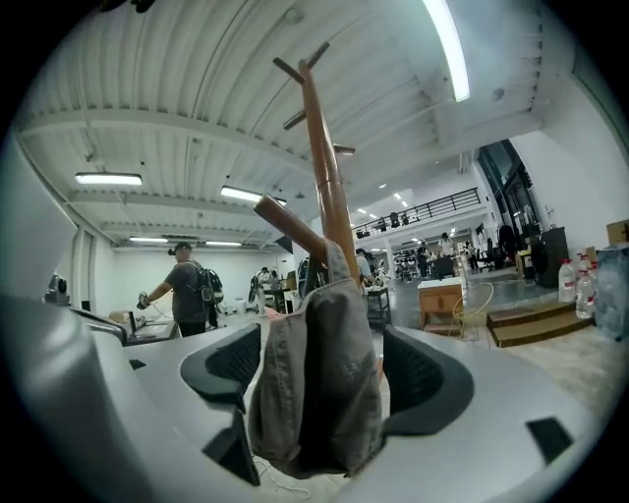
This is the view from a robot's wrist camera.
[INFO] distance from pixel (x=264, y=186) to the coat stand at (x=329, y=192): 313.9 centimetres
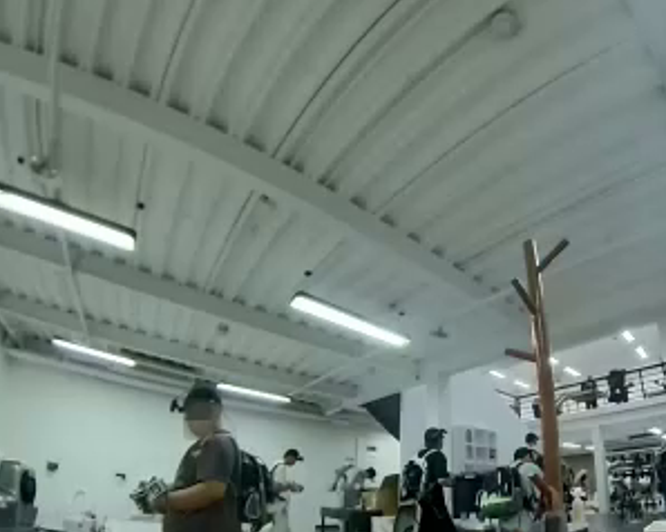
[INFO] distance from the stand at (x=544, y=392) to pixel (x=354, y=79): 185.0 centimetres
